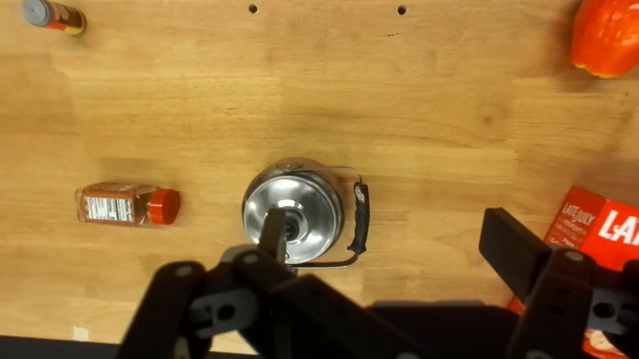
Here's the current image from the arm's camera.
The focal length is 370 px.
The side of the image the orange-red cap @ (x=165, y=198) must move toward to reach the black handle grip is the right.
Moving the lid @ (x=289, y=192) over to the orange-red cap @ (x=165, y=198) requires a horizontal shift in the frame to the left.
